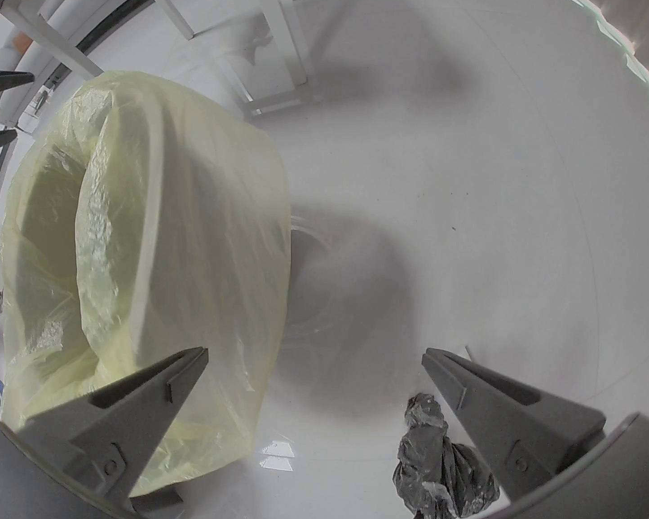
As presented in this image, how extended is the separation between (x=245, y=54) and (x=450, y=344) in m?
0.653

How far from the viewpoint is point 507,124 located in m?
0.271

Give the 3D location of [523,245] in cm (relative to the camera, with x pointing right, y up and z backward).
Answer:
(26.5, 1.3, -25.5)

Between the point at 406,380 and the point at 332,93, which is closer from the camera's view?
the point at 406,380

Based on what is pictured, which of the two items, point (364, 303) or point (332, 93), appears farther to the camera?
point (332, 93)

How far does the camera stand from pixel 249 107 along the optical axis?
1.167 ft

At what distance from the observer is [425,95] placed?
299 millimetres

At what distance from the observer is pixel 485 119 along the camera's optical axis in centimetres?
27.9

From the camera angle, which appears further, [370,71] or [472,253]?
[370,71]

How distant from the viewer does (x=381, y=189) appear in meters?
0.299

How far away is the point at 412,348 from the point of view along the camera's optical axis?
272mm

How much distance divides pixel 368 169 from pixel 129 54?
110.8 cm

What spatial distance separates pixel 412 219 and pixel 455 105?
0.206m

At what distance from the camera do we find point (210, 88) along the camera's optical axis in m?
0.385

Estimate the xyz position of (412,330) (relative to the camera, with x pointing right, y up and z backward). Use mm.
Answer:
(109, -88, -274)

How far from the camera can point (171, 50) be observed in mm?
453

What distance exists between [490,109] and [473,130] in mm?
60

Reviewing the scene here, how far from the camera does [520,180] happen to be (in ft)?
0.859

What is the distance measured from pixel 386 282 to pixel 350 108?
26.7 cm

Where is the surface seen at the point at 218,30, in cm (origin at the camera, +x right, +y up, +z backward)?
(-28.7, 62.2, -42.1)

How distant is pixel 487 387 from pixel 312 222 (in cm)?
27.6
